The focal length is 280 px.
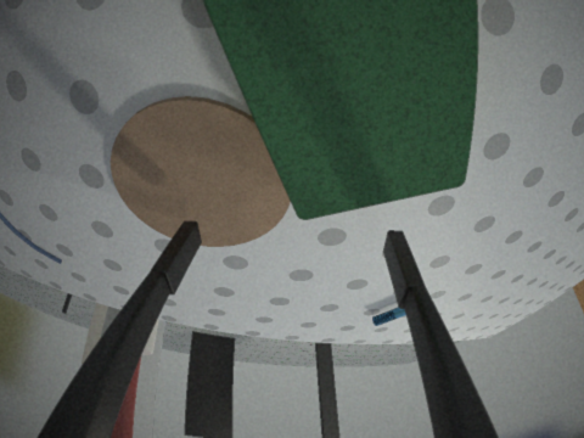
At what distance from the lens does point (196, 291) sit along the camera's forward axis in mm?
236

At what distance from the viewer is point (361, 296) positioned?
0.247 meters

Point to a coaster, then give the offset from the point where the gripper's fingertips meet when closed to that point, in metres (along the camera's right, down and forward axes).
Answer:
(198,170), offset (-0.045, -0.033, -0.008)

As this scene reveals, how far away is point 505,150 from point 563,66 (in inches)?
2.44

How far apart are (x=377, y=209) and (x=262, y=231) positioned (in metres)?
0.070

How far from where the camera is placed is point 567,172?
128 mm

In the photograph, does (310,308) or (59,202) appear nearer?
(59,202)

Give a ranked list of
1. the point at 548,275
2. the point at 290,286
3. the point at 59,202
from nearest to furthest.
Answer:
the point at 59,202, the point at 290,286, the point at 548,275

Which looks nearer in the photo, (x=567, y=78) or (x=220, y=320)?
(x=567, y=78)

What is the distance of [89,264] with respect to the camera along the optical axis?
0.208 m

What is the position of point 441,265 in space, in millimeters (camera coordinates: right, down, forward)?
(127, 40, 212)

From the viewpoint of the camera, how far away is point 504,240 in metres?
0.188

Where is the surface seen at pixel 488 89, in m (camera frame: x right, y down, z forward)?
(0.090, -0.061, 0.097)

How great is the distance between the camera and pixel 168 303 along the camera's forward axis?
25.9 centimetres

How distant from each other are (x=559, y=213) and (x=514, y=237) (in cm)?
5.1

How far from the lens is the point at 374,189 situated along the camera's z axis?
10.3 centimetres

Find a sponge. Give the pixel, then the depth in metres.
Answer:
(357, 94), 0.075 metres

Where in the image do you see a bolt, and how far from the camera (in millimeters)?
(388, 316), 262 millimeters

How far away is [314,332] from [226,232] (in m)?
0.214

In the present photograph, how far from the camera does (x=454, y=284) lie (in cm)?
24.2
